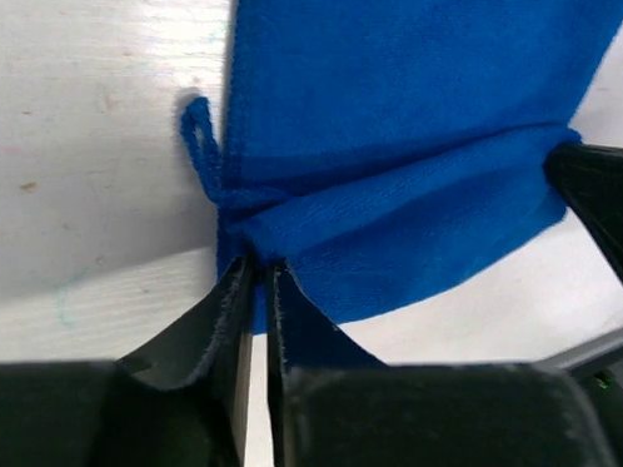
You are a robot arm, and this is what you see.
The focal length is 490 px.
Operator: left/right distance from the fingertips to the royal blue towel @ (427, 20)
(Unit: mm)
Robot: right 50 mm
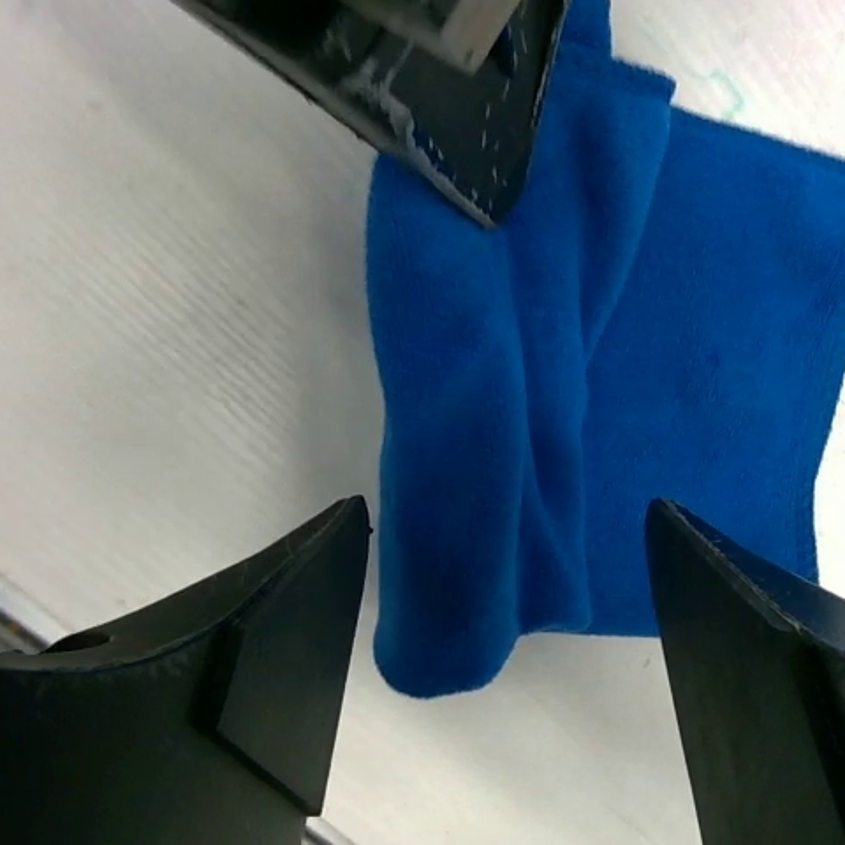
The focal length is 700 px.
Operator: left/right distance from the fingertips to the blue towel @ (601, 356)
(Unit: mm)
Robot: right 25 mm
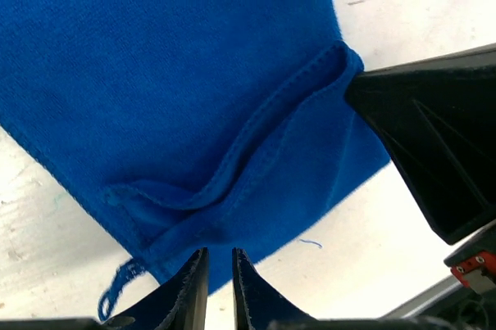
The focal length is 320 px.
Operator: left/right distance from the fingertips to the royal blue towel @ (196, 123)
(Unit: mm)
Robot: left 11 mm
